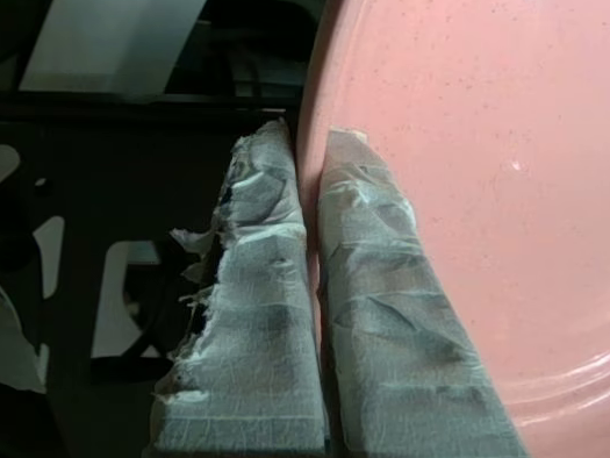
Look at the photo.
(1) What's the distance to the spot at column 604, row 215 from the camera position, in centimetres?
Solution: approximately 20 cm
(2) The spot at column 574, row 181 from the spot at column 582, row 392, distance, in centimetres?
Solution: approximately 6 cm
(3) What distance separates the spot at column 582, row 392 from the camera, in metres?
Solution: approximately 0.21 m
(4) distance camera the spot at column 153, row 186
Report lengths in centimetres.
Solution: approximately 25 cm
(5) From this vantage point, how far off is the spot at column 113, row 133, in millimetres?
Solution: approximately 232 mm
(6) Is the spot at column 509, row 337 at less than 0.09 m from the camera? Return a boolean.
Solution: false
